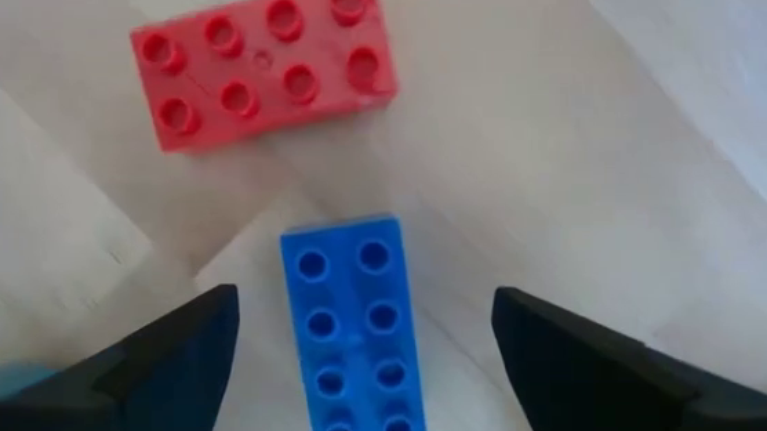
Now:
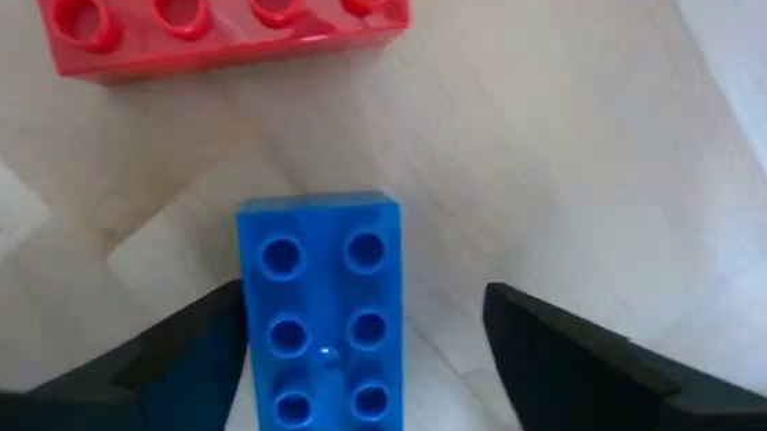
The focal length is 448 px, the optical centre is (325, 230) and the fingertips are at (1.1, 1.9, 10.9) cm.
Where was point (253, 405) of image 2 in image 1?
[300, 381]
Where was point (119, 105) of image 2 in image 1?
[201, 166]
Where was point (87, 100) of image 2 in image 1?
[180, 164]
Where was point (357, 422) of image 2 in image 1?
[382, 393]
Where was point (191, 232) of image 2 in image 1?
[255, 253]
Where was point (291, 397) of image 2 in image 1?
[327, 373]
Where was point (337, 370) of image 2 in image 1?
[361, 351]
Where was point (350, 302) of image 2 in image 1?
[367, 296]
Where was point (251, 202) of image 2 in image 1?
[293, 227]
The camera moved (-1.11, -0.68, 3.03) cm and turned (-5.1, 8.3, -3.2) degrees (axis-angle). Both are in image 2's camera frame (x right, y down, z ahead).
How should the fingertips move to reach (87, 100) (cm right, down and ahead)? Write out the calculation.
In image 1: (180, 164)
Lens distortion: small
Without the rotation = (180, 164) rotated by (5.1, -8.3, 3.2) degrees = (106, 107)
Shift in x = 106 - 87 = 19 px
Pixels from centre = 106 - 325 = -219 px
Depth = (focal length * move right - pixels from centre * move ahead) / shift = (448 * (-1.11) - (-219) * 3.03) / 19 = (-497.28 - (-663.57)) / 19 = 166.29 / 19 = 8.8 cm
Right of the camera = (x - centre x) * depth / focal length = (87 - 325) * 8.8 / 448 = -4.7 cm
Down from the camera = (y - centre y) * depth / focal length = (100 - 230) * 8.8 / 448 = -2.6 cm
Offset = (right, down, depth) - fingertips = (-4.7, -2.6, 8.8) - (1.1, 1.9, 10.9) = (-5.8, -4.5, -2.1) cm
Would the fingertips close on that exact spot? no
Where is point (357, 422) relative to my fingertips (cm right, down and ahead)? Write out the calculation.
In image 1: (382, 393)
Lens distortion: small
Without the rotation = (382, 393) rotated by (5.1, -8.3, 3.2) degrees = (308, 349)
Shift in y = 349 - 422 = -73 px
Pixels from centre = 349 - 230 = 119 px
Depth = (focal length * move down - pixels from centre * move ahead) / shift = (448 * (-0.68) - 119 * 3.03) / (-73) = (-304.64 - 360.57) / (-73) = -665.21 / (-73) = 9.1 cm
Right of the camera = (x - centre x) * depth / focal length = (357 - 325) * 9.1 / 448 = 0.7 cm
Down from the camera = (y - centre y) * depth / focal length = (422 - 230) * 9.1 / 448 = 3.9 cm
Offset = (right, down, depth) - fingertips = (0.7, 3.9, 9.1) - (1.1, 1.9, 10.9) = (-0.4, 2.0, -1.8) cm
Would the fingertips close on that exact spot? maybe
